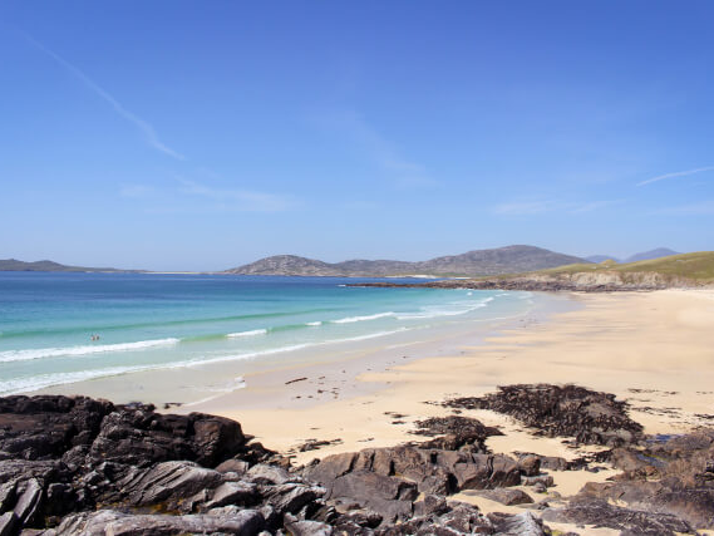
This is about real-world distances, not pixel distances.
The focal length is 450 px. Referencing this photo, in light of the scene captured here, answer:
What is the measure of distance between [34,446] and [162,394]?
8385 millimetres

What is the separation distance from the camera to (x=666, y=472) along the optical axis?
24.2ft

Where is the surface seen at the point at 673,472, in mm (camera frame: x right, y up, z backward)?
(5130, -3326, -7283)

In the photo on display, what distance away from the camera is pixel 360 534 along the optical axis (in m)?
5.52

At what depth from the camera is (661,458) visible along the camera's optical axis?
8.79 metres

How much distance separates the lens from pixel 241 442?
8667 millimetres

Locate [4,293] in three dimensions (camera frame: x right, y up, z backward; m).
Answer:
(-56.48, -4.10, -71.51)

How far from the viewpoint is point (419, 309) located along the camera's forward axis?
54.9 m

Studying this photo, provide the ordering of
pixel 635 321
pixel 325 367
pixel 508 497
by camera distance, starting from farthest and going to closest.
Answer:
pixel 635 321, pixel 325 367, pixel 508 497

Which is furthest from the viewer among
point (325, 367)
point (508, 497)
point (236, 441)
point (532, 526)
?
point (325, 367)

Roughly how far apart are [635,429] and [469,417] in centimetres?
382

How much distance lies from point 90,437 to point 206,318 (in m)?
34.8

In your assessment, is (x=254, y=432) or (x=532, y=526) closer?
(x=532, y=526)

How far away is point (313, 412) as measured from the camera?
13131mm

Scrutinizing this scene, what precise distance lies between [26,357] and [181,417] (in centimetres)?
1732

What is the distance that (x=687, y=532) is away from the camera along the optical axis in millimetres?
5623

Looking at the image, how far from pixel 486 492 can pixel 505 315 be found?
131ft

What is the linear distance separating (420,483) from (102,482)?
4.73 meters

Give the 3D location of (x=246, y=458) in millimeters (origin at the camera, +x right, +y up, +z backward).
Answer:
(-2053, -3555, -8316)

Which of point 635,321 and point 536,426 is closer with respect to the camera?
point 536,426

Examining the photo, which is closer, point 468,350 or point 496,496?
point 496,496

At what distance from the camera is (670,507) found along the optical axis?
6.23 m

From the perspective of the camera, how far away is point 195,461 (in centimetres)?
770
